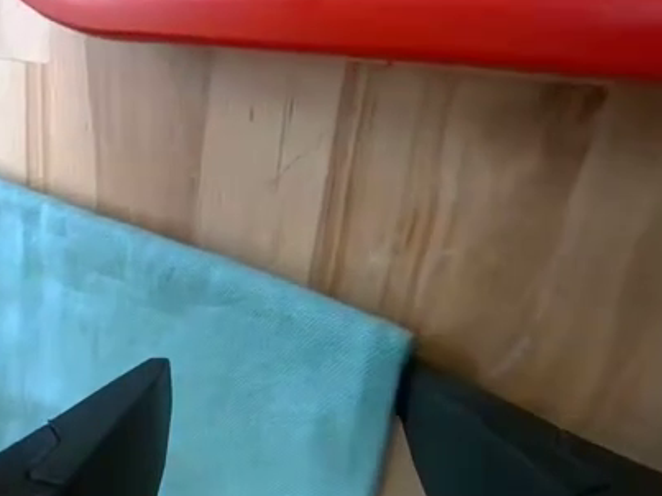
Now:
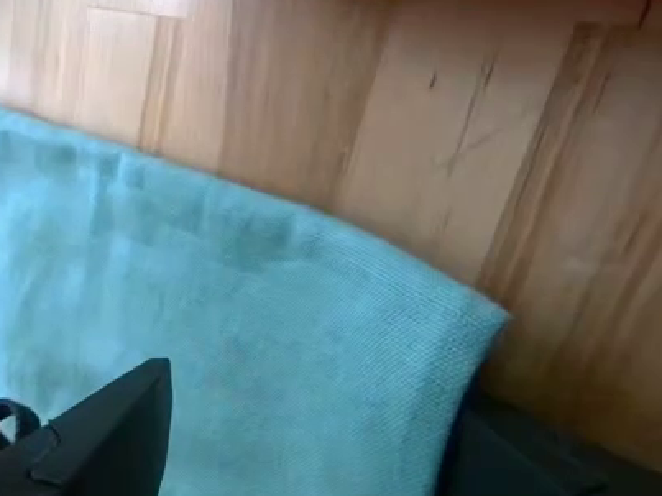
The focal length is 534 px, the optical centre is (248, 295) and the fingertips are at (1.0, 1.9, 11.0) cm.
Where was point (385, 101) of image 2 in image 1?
[217, 131]
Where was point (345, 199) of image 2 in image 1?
[201, 218]
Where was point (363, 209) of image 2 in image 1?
[216, 224]
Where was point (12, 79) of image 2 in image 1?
out of view
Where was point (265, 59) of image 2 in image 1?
[119, 100]
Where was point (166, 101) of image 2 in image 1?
[45, 139]
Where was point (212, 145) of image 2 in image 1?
[89, 178]
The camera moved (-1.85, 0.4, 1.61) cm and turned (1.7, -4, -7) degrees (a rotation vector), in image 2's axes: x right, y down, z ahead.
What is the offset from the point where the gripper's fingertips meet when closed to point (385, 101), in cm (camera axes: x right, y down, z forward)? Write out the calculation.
Same point in image 1: (217, 131)
Lens distortion: small
Without the rotation = (217, 131) rotated by (-1.7, 4, 7) degrees = (273, 148)
Disparity in x = 273 − 385 = -112 px
Pixels from centre = 273 − 248 = 25 px
Depth = (focal length × move right − pixels from centre × move ahead) ÷ disparity = (534 × (-1.85) − 25 × 1.61) ÷ (-112) = (-987.9 − 40.25) ÷ (-112) = -1028.15 ÷ (-112) = 9.2 cm
Right of the camera = (x − centre x) × depth ÷ focal length = (385 − 248) × 9.2 ÷ 534 = 2.4 cm
Down from the camera = (y − centre y) × depth ÷ focal length = (101 − 295) × 9.2 ÷ 534 = -3.3 cm
Offset = (right, down, depth) − fingertips = (2.4, -3.3, 9.2) − (1.0, 1.9, 11.0) = (1.4, -5.2, -1.8) cm
Is that point where the fingertips would close? no
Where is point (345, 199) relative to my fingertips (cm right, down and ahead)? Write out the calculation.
Same point in image 1: (201, 218)
Lens distortion: small
Without the rotation = (201, 218) rotated by (-1.7, 4, 7) degrees = (247, 231)
Disparity in x = 247 − 345 = -98 px
Pixels from centre = 247 − 248 = -1 px
Depth = (focal length × move right − pixels from centre × move ahead) ÷ disparity = (534 × (-1.85) − (-1) × 1.61) ÷ (-98) = (-987.9 − (-1.61)) ÷ (-98) = -986.29 ÷ (-98) = 10.1 cm
Right of the camera = (x − centre x) × depth ÷ focal length = (345 − 248) × 10.1 ÷ 534 = 1.8 cm
Down from the camera = (y − centre y) × depth ÷ focal length = (199 − 295) × 10.1 ÷ 534 = -1.8 cm
Offset = (right, down, depth) − fingertips = (1.8, -1.8, 10.1) − (1.0, 1.9, 11.0) = (0.8, -3.7, -0.9) cm
Is that point where the fingertips would close? no
